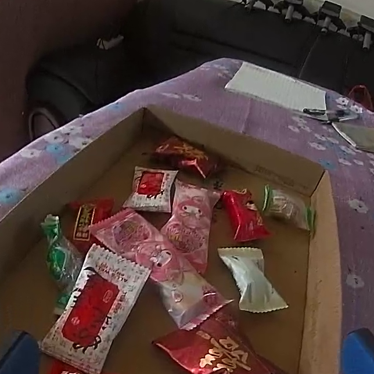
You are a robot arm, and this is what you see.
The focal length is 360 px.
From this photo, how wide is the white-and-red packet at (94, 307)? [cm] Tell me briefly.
It measures about 3.3 cm.
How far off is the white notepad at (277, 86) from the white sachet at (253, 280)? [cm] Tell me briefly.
It comes to 53.5 cm.
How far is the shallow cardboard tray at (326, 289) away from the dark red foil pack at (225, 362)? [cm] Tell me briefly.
It comes to 9.6 cm.
